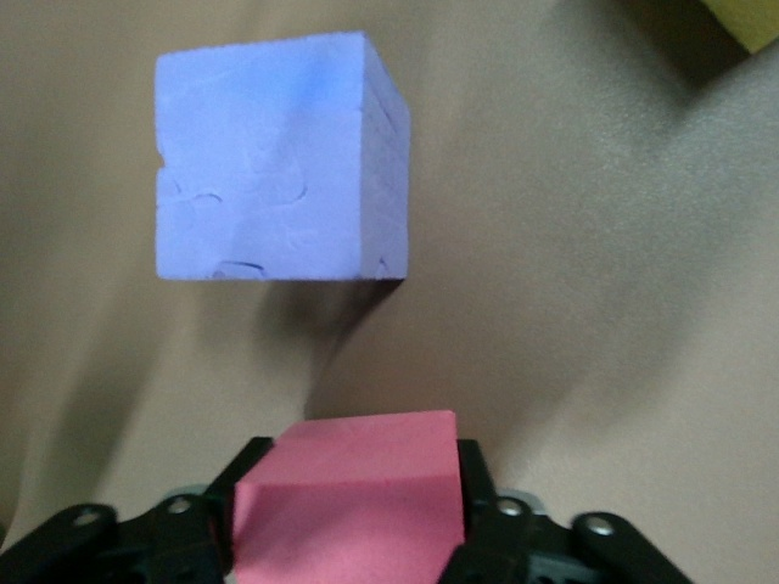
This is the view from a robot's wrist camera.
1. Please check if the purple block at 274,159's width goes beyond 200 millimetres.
nope
